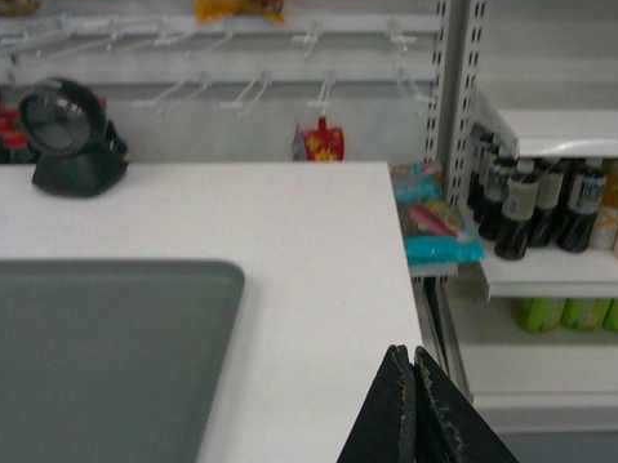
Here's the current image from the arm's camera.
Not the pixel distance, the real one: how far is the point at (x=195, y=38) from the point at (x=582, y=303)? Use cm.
102.6
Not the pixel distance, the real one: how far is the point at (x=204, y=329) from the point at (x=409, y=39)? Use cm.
84.4
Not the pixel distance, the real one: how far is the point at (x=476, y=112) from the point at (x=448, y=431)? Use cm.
109.8
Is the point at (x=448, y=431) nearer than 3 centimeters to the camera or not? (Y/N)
N
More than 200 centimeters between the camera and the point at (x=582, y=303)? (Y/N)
N
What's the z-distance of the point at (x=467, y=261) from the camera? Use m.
0.921
